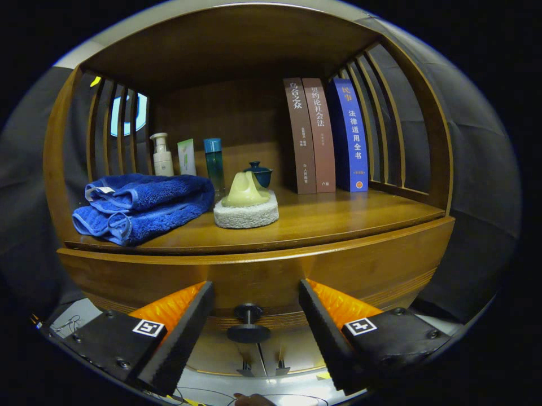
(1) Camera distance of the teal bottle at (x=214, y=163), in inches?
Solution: 14.8
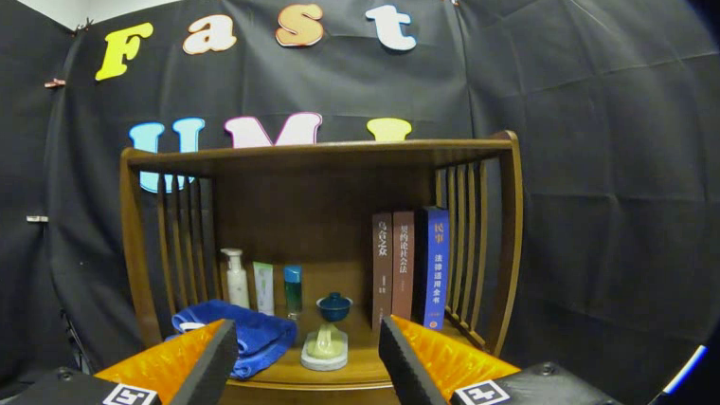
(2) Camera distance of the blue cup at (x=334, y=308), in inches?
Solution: 22.9
